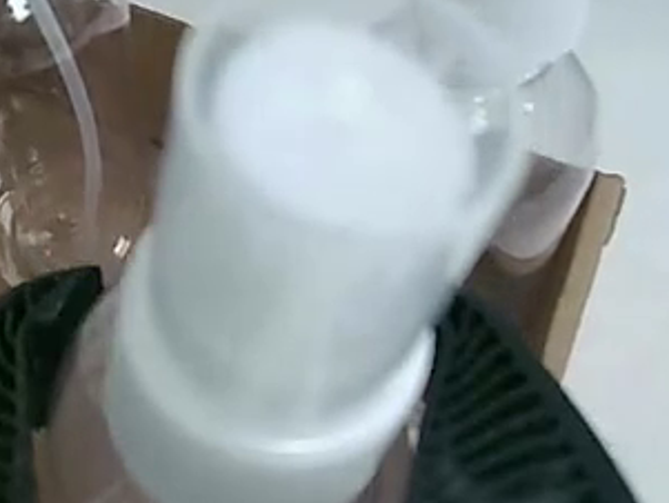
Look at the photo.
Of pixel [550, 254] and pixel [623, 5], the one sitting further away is pixel [623, 5].
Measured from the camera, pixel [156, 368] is 0.106 m away.
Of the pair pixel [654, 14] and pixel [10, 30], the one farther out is pixel [654, 14].
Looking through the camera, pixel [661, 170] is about 0.270 m away.
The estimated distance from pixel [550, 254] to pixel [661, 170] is 0.097 m.
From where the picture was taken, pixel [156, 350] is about 0.106 m away.
